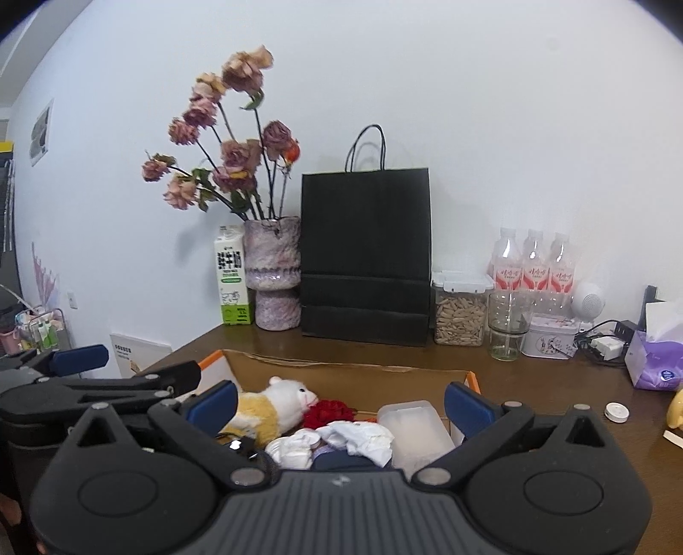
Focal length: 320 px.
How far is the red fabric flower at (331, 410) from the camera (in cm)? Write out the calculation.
Real size ≈ 5.3 cm
Edge pixels: (304, 417), (349, 407)
Size in pixels = √((349 - 304)² + (417 - 407)²) = 46 px
Depth = focal length × real size / size in pixels = 320 × 5.3 / 46 = 36.9 cm
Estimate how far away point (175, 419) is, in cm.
7.5
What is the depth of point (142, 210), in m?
0.866
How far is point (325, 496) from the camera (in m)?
0.050
